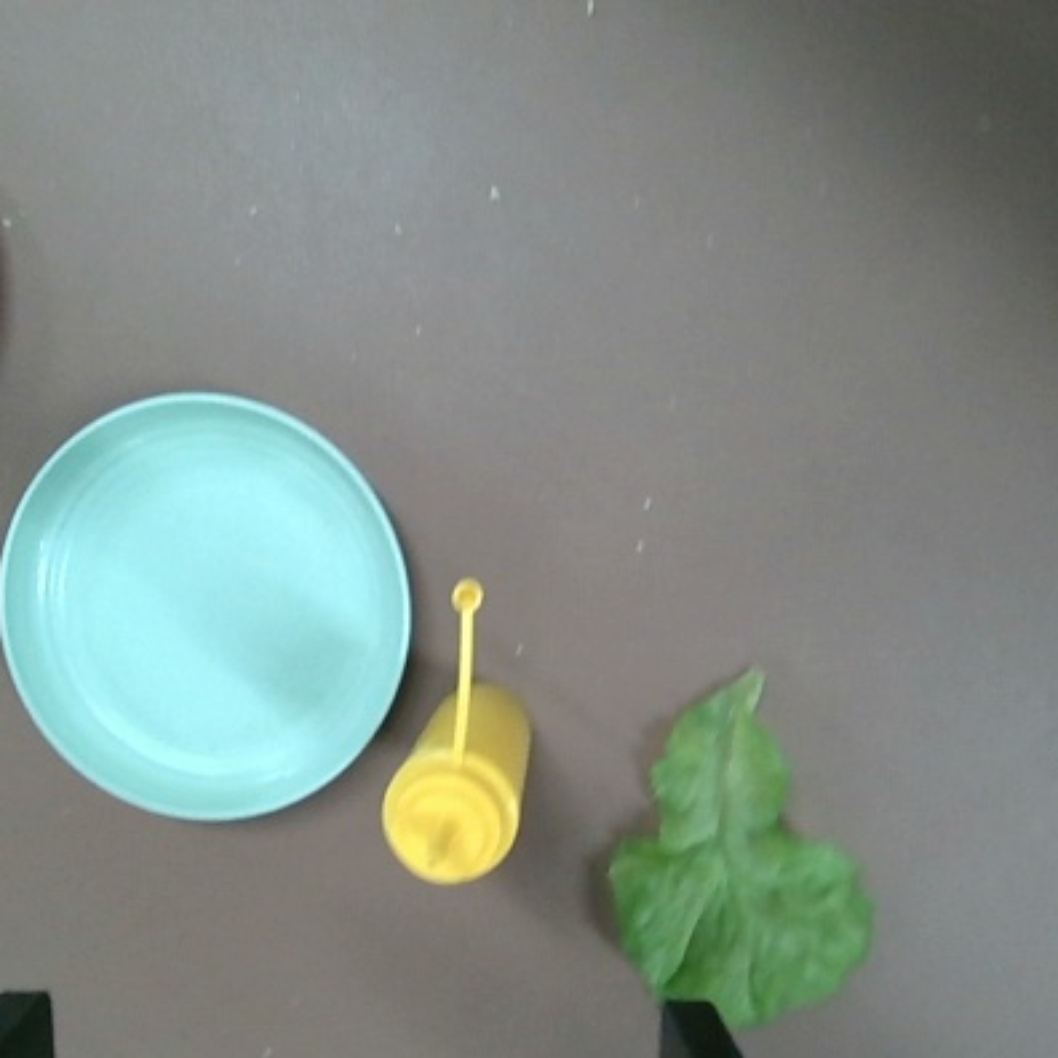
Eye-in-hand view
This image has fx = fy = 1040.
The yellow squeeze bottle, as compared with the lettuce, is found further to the left in the image.
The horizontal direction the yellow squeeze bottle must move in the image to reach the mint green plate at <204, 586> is left.
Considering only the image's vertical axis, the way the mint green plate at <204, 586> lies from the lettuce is up.
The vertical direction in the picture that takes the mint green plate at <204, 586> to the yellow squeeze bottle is down.
